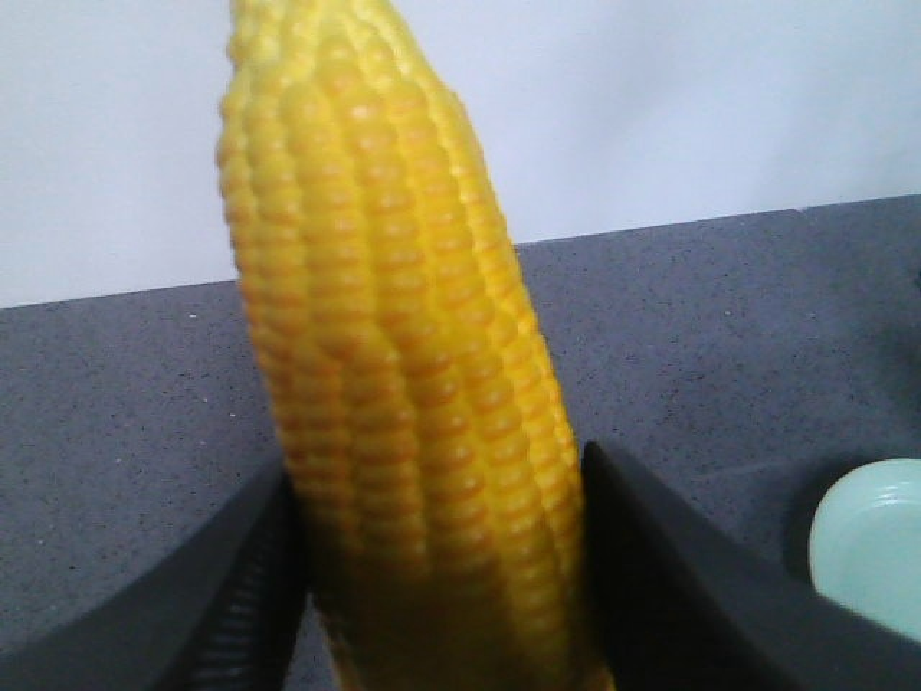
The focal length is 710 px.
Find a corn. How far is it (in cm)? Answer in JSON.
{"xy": [426, 435], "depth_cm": 9.3}
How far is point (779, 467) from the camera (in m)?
0.512
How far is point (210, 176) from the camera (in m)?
0.517
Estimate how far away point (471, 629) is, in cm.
9.8
